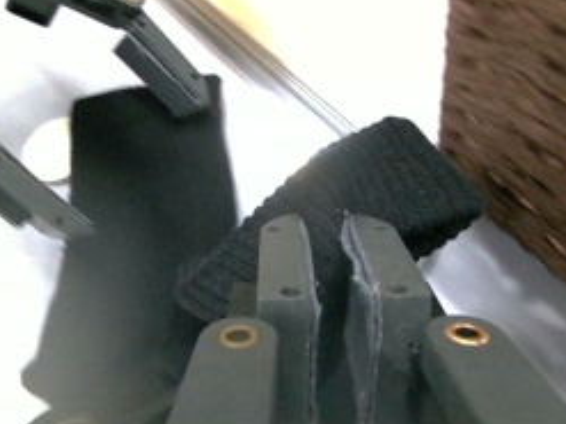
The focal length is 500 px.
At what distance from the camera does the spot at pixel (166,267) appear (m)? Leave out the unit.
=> 0.184
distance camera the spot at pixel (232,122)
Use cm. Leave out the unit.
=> 22.4
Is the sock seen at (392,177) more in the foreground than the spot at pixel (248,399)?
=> Nope
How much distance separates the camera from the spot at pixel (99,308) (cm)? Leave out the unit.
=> 17.4
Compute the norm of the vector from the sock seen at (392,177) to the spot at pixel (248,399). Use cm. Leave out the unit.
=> 9.5
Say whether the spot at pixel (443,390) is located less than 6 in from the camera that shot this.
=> Yep
